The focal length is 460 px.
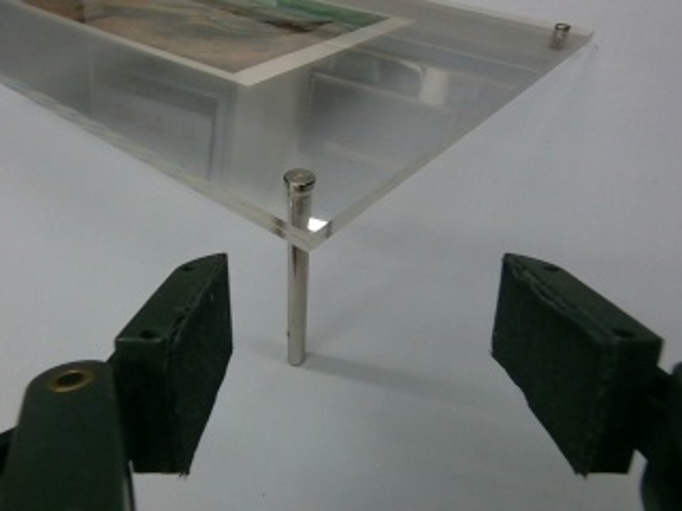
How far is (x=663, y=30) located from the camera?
10.28 inches

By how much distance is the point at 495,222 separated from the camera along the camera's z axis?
0.19m

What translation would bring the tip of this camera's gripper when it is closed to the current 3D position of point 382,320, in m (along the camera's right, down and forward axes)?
(0.009, 0.016, 0.049)

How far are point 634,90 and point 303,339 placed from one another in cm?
20.6

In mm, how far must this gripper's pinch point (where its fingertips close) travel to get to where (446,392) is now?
55

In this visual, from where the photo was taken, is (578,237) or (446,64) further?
(446,64)

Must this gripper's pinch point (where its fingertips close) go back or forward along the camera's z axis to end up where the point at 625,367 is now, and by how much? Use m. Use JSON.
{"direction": "back", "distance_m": 0.046}

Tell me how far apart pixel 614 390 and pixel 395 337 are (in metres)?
0.09

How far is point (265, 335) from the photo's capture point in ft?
0.53

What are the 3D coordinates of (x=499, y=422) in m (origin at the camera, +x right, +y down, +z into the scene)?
(0.047, 0.049, 0.137)

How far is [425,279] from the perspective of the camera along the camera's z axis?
17.1cm

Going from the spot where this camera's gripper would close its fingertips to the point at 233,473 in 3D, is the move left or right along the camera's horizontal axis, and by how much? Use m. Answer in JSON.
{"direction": "left", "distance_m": 0.036}

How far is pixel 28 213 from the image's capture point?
211 mm

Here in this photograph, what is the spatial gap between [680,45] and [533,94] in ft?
0.30

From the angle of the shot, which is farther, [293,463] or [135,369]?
[293,463]

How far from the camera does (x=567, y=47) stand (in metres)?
0.26

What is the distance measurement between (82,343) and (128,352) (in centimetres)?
12.2

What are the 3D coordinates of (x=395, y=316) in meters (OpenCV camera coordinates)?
(0.019, 0.021, 0.163)

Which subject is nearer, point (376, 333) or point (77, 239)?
point (376, 333)

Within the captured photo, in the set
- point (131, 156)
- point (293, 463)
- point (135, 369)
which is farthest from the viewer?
point (131, 156)

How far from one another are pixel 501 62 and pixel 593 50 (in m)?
0.05

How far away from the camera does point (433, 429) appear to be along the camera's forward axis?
138mm

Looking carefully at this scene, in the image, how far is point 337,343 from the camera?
0.16 metres

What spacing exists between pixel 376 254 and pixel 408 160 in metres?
0.05

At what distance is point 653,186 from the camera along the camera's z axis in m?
0.19

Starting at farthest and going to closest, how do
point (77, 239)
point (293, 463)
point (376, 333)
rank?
point (77, 239), point (376, 333), point (293, 463)

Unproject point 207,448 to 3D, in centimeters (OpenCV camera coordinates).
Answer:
(-4.0, 5.8, 13.9)
